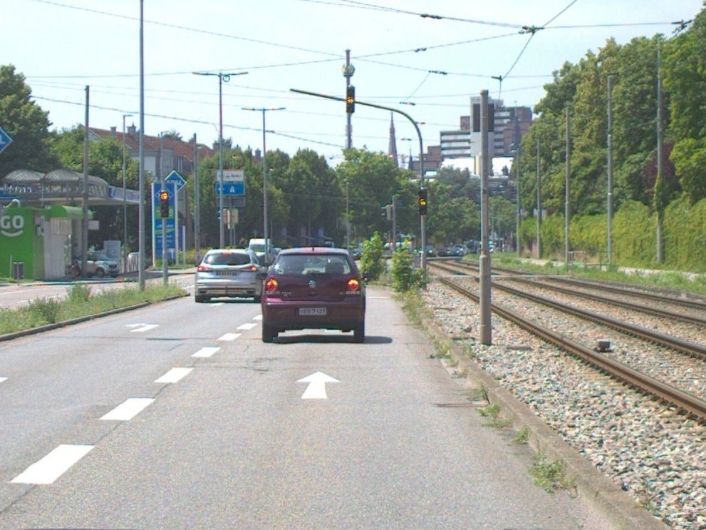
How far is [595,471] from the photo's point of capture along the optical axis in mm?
14839

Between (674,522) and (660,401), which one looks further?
(660,401)

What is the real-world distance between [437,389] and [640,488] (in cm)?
1070

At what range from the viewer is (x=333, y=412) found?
21486mm

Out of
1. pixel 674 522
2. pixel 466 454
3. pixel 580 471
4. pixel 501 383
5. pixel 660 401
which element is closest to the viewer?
pixel 674 522

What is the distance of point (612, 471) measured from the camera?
48.7 ft

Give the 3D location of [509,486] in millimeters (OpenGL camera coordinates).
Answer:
(957, -1343, -14934)

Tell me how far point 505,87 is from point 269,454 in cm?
1832

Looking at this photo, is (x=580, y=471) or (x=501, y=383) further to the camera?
(x=501, y=383)

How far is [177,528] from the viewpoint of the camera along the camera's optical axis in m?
12.6

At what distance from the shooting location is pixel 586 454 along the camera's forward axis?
1584 cm

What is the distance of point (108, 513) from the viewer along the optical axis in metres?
13.4

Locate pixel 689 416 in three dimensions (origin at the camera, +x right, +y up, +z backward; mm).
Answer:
(2701, -1211, -19666)

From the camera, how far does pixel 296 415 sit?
2096cm

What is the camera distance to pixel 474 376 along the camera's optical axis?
27.3 meters

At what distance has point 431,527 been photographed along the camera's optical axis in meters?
12.7

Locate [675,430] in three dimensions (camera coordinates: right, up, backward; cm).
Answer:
(243, -124, -1844)

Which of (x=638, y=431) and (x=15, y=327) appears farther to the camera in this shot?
(x=15, y=327)

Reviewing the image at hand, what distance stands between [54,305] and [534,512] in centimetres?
3325

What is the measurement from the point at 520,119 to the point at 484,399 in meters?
12.0

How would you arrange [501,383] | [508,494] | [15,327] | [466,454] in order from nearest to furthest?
[508,494], [466,454], [501,383], [15,327]

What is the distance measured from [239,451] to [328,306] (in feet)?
64.0

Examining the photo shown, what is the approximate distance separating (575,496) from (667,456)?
7.38 ft
